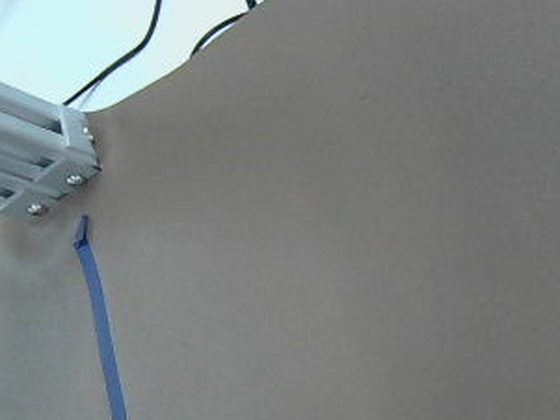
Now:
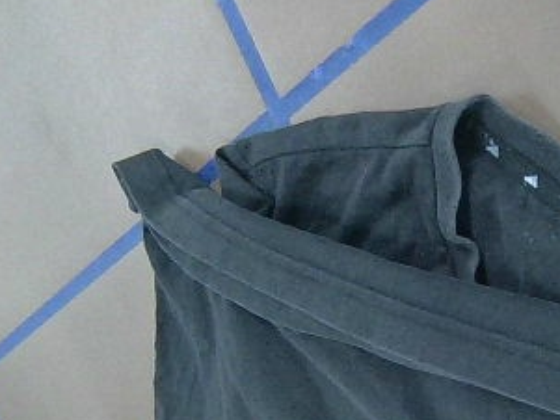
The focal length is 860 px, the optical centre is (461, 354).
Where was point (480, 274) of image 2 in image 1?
out of view
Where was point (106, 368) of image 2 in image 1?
out of view
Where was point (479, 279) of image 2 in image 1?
out of view
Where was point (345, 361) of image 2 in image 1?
out of view
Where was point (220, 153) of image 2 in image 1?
out of view
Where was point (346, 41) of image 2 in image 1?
out of view
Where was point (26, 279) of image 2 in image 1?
out of view
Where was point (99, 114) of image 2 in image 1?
out of view
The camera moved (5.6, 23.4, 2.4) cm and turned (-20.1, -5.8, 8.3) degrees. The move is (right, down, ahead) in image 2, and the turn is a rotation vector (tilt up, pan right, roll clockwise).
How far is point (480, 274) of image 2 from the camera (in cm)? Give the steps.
Match in image 1: out of view, so can't triangulate
Estimated depth ≈ 36.2 cm
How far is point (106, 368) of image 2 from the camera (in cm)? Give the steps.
Match in image 1: out of view, so can't triangulate
Estimated depth ≈ 54.7 cm
